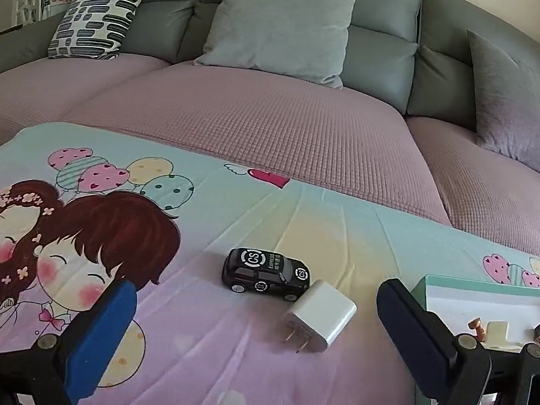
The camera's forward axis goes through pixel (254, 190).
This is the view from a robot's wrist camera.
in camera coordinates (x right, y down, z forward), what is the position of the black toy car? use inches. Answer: (0.1, 2.2, 8.5)
